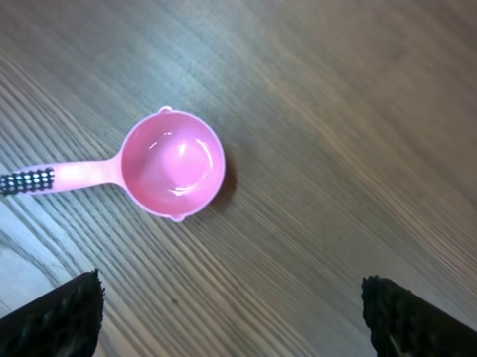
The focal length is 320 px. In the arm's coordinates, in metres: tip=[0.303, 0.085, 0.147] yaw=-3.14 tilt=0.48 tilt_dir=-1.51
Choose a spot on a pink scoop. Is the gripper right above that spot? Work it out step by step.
Pink scoop: pixel (165, 168)
Where the gripper would land: (243, 226)
Offset right in the image ≈ -0.063 m
Offset up in the image ≈ 0.046 m
Image right, in the arm's axes = (cos(yaw), sin(yaw)) = (cos(-3.14), sin(-3.14)) = (-1.000, -0.002)
Image up, in the arm's axes = (-sin(yaw), cos(yaw)) = (0.002, -1.000)
Move = offset right · image right + offset up · image up = -0.063 · (-1.000, -0.002) + 0.046 · (0.002, -1.000) = (0.063, -0.046) m
Target = tip + move = (0.303, 0.085) + (0.063, -0.046) = (0.366, 0.039) m
Distance to move = √(0.063² + (-0.046)²) = 0.078 m
Lined up (within 0.02 m)? 0.078 ≥ 0.02, so no
